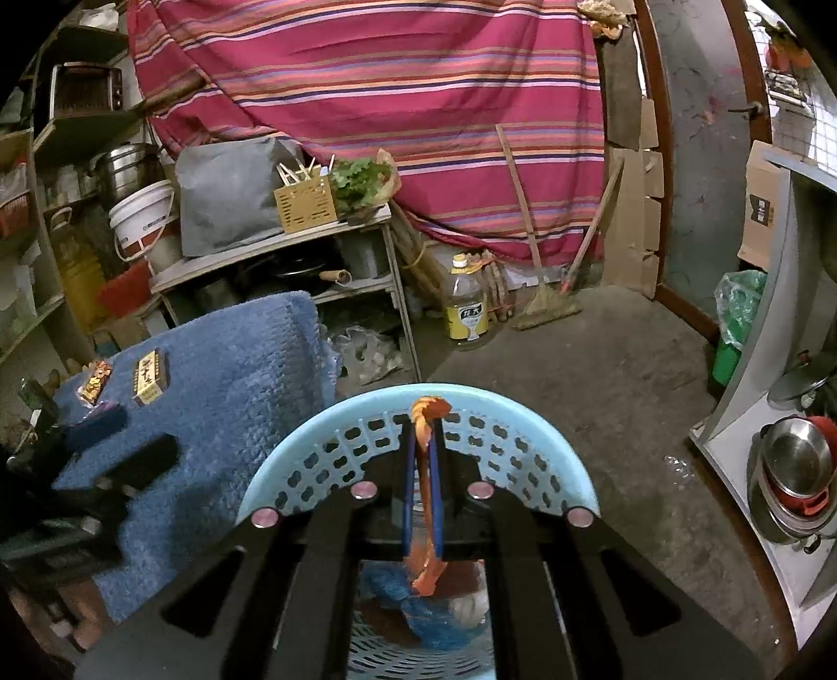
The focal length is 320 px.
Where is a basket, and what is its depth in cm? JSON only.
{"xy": [306, 204], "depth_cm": 75.9}
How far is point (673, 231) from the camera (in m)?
1.010
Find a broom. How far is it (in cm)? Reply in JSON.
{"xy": [550, 305], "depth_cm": 124.6}
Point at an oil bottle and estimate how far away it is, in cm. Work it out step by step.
Position in the image: (466, 301)
Edges: (466, 257), (466, 348)
Size in the image = 348 - 257 = 91 px
True size ~ 33.2 cm
Distance from the camera = focal length * true size / size in the image = 320 * 33.2 / 91 = 116.7 cm
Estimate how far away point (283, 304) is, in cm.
51.0
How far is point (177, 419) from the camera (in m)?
0.291
